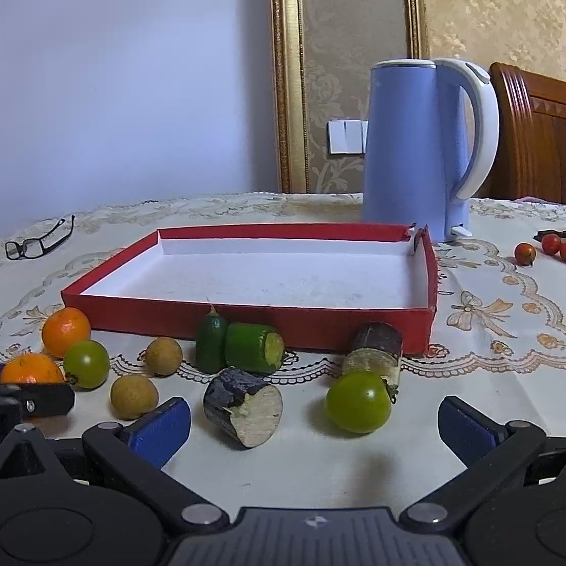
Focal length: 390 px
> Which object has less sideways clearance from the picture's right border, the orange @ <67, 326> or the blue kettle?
The blue kettle.
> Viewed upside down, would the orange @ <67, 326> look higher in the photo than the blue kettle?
Yes.
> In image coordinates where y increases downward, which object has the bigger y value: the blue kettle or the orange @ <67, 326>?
The orange.
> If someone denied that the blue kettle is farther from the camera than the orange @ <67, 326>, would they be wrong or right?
Wrong.
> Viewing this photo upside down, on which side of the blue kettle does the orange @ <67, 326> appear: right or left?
Right.
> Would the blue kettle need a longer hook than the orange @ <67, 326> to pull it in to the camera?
Yes.
